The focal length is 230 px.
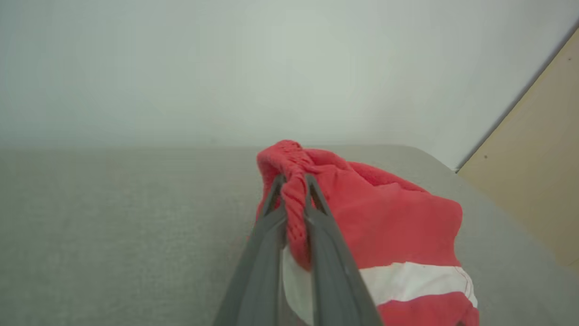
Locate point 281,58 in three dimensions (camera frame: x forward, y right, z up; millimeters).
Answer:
(473, -16, 213)

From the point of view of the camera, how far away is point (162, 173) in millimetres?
264

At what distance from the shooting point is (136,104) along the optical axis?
40.3 centimetres

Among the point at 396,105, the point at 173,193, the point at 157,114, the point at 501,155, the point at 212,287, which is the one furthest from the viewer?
the point at 501,155

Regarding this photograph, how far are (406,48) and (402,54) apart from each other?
16 mm

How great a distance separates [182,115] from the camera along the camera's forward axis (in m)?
0.451

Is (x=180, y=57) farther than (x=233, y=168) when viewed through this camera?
Yes

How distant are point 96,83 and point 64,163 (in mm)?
194

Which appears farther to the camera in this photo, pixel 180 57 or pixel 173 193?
pixel 180 57

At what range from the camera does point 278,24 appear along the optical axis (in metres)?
0.432

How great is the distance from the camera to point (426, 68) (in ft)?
2.203

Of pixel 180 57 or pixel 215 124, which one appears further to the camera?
pixel 215 124

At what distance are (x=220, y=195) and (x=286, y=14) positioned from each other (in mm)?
363

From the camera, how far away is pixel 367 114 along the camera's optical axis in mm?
677

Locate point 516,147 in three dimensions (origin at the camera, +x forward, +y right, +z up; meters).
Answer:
(0.984, 1.014, 0.071)

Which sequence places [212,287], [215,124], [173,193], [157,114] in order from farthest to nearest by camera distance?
[215,124], [157,114], [173,193], [212,287]

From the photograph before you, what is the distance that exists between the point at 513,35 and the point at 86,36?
1172mm

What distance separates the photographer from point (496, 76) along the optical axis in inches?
33.54

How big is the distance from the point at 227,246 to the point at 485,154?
4.633 ft

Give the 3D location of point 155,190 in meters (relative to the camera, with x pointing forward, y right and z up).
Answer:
(0.237, -0.143, -0.030)

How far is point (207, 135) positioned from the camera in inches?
19.59

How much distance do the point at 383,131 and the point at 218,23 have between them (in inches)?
22.82

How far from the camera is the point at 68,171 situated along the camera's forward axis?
0.227m
